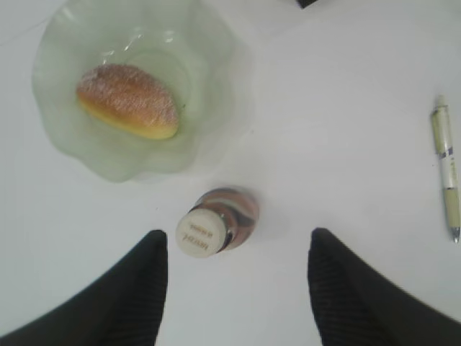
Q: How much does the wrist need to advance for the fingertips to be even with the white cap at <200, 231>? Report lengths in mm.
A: 97 mm
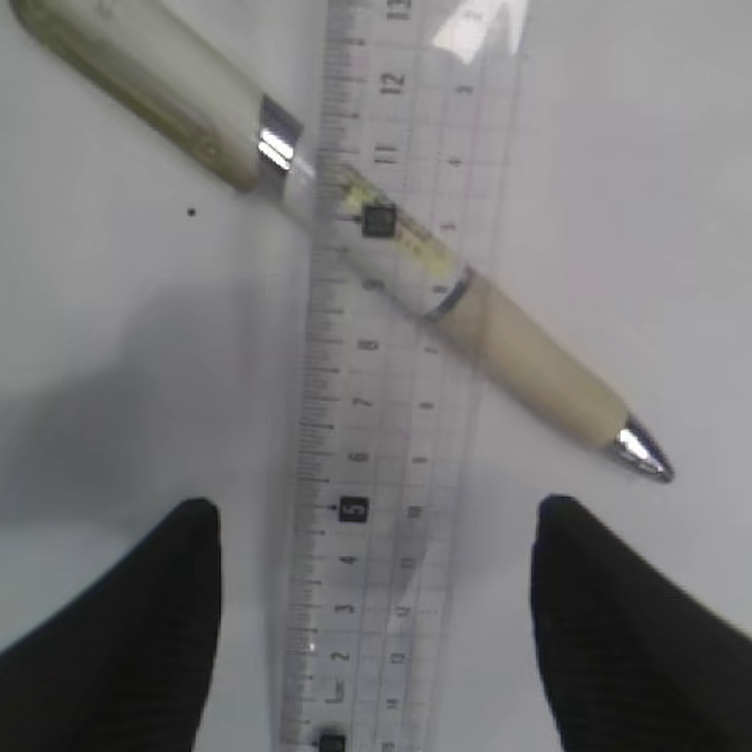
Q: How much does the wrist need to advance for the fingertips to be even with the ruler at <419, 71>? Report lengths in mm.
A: 30 mm
